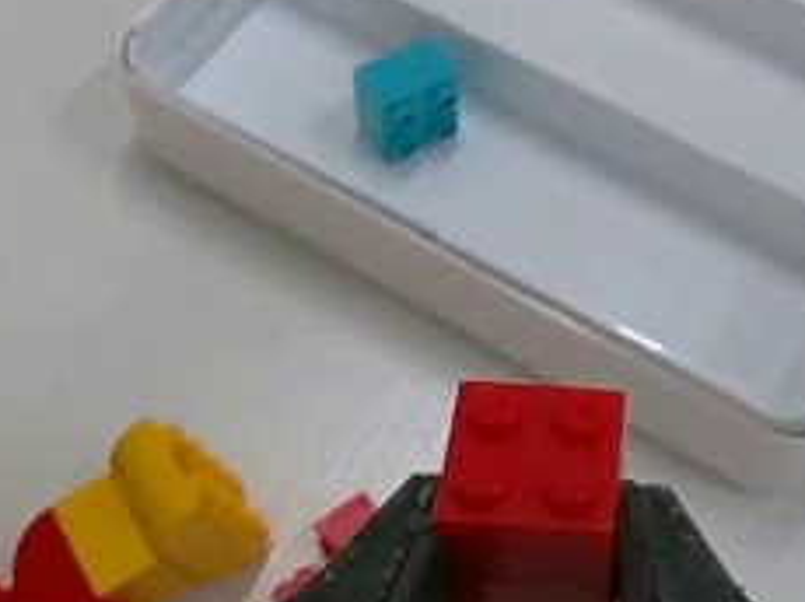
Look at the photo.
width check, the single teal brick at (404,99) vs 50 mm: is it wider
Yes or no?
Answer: no
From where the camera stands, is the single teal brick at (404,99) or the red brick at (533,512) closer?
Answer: red brick
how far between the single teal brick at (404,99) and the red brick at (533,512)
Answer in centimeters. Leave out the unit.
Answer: 36.1
